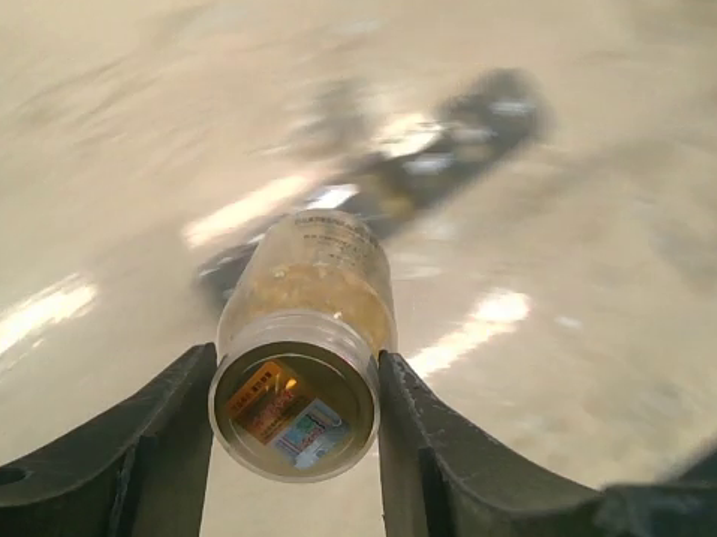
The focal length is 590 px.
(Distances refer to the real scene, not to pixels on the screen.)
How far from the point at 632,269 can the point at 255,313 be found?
0.902 feet

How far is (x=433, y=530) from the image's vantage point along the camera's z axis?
0.073 meters

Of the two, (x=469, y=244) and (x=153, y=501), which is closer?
(x=153, y=501)

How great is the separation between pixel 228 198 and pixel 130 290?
0.066m

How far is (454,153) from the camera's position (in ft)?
1.065

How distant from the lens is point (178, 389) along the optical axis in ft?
0.350

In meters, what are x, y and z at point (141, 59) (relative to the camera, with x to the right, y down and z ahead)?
(-0.110, -0.106, 0.287)

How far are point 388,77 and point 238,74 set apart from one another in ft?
0.265

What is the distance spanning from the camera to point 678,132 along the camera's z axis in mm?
361

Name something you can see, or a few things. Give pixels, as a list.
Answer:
- small clear bottle (301,310)

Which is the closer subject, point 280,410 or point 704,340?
point 280,410

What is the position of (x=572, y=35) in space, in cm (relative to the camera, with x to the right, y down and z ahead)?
(12.6, -13.8, 34.7)

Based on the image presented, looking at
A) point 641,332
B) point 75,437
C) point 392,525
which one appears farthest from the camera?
point 641,332

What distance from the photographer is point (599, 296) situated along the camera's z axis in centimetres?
34.2

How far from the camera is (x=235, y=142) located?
29.6 centimetres

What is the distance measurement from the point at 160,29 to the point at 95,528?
0.281 metres

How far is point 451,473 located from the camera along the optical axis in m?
0.073

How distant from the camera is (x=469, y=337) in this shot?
0.321 meters
